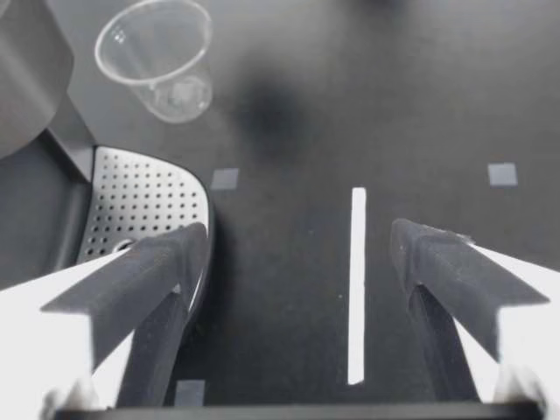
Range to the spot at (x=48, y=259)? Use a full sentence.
The range from the camera to the spot at (x=48, y=259) is 390 millimetres.
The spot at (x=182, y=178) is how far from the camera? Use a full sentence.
Measured from the camera, the spot at (x=182, y=178) is 419 millimetres away.
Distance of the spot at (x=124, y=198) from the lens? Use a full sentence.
The spot at (x=124, y=198) is at a depth of 425 millimetres.
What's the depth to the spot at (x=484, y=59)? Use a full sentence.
Judging by eye, the spot at (x=484, y=59) is 478 millimetres from the camera.
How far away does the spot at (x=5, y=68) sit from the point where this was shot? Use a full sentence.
The camera depth at the spot at (x=5, y=68) is 208 millimetres.
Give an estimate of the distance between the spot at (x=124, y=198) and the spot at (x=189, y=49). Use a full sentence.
The spot at (x=124, y=198) and the spot at (x=189, y=49) sit about 157 millimetres from each other.
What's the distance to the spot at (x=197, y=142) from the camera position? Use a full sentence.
The spot at (x=197, y=142) lies at roughly 475 millimetres from the camera.
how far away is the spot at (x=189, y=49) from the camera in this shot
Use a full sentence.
In this image, the depth of the spot at (x=189, y=49) is roughly 498 millimetres.
